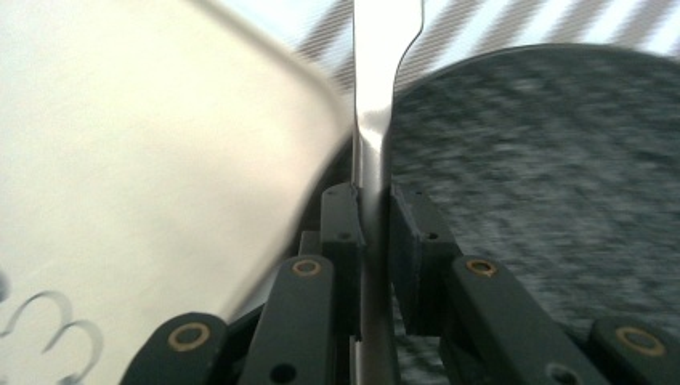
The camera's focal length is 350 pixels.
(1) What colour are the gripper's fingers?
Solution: Black, or very dark grey.
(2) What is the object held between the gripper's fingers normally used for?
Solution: It appears to be a piece of cutlery, which is normally used for eating or handling food.
(3) If I drew a straight line from the spot at pixel <20, 222> to the flat silver utensil handle seen at <377, 97>, how long would it be? (in centimetres)
Solution: 19.5
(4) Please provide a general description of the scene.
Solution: A dark mechanical gripper is holding a shiny metal utensil upright in the centre of the view. A pale, cream-coloured surface with rounded edges and some grey markings lies on the left, and a dark, speckled round object lies on the right. A striped surface in light and greyish-brown tones is visible behind them.
